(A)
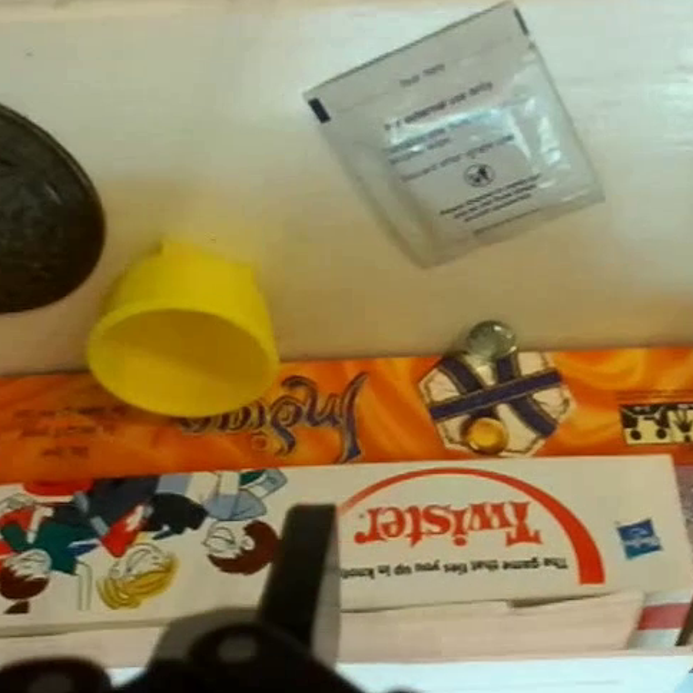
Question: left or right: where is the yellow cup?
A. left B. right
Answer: A

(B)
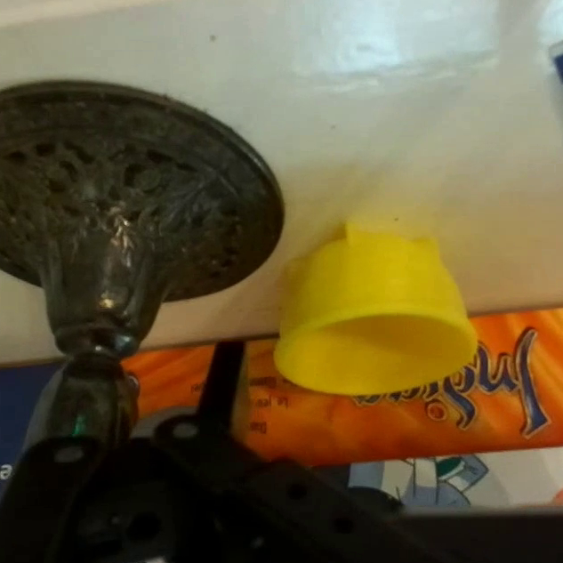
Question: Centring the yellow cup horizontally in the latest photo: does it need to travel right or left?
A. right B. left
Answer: B

